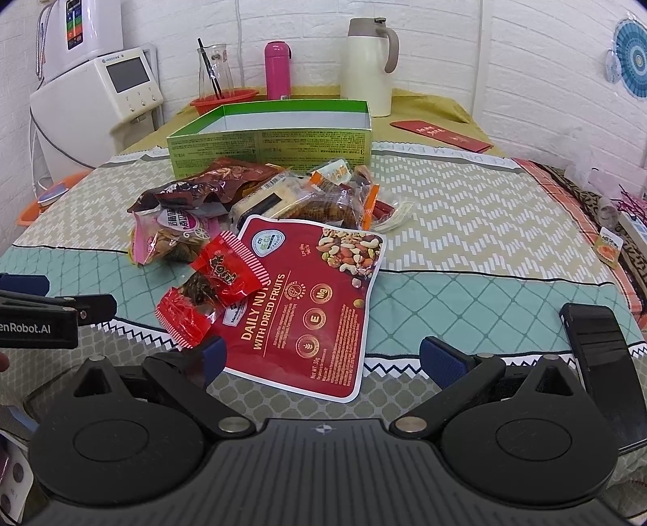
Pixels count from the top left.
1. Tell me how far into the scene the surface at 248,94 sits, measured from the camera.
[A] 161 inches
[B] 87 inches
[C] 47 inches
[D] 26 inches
[D] 26 inches
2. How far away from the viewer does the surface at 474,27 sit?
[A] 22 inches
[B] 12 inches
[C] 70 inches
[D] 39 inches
[A] 22 inches
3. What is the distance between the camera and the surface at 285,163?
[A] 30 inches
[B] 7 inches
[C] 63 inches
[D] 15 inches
[D] 15 inches
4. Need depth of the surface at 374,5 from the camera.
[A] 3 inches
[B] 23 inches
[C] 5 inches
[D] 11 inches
[B] 23 inches
